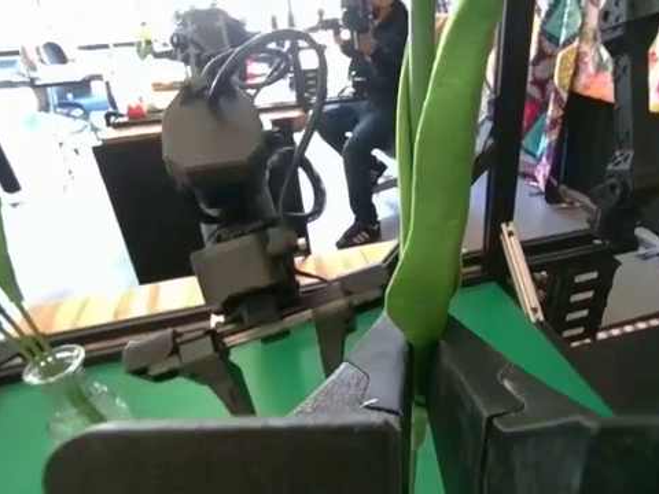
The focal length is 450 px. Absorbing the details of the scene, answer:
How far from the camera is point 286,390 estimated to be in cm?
55.7

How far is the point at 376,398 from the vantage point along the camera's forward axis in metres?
0.062

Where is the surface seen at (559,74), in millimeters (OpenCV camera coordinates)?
(1362, -1022, 2502)

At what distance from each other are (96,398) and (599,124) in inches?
106.01

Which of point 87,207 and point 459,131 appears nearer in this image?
point 459,131

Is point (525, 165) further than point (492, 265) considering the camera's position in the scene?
Yes

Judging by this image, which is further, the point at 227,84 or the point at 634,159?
the point at 634,159

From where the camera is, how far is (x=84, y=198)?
3.482 meters

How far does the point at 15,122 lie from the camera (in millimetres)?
3655

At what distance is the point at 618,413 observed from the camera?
46.5 centimetres

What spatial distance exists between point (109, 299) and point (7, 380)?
0.594 feet

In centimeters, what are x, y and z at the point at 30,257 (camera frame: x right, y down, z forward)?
(-174.0, 6.2, 278.3)

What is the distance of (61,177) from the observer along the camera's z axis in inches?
142.69

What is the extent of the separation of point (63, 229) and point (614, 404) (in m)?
3.301

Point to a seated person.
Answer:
(371, 81)

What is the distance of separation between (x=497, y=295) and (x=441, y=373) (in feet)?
2.115

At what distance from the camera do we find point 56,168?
12.024 ft

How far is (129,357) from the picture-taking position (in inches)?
11.65
